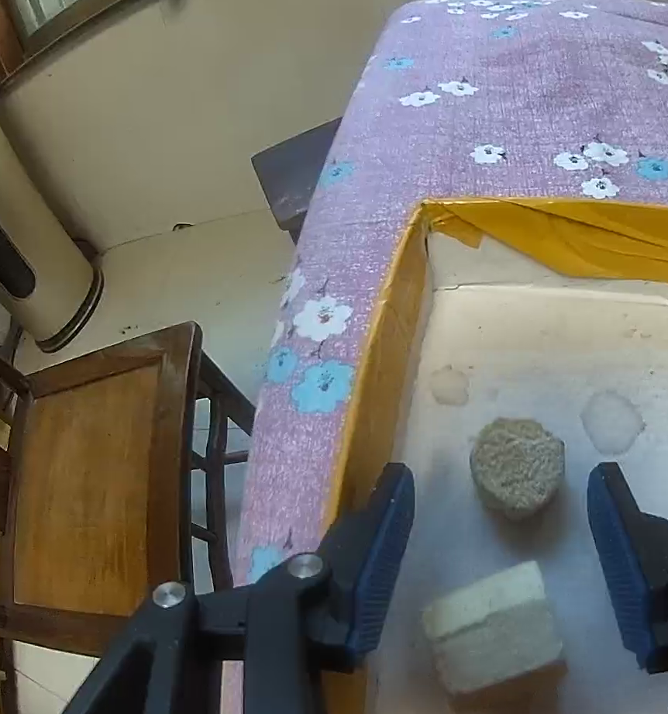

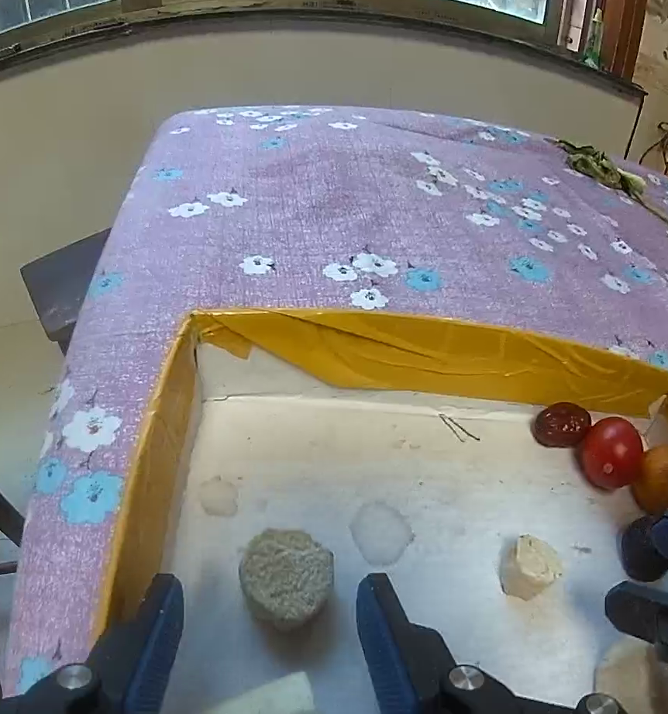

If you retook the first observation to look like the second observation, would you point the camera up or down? up
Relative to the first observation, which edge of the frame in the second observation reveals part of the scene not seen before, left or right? right
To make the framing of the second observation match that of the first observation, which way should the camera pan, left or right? left
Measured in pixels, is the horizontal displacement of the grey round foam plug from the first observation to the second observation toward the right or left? left
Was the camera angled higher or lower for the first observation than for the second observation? lower
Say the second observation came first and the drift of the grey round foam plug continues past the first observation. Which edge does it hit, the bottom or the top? the top
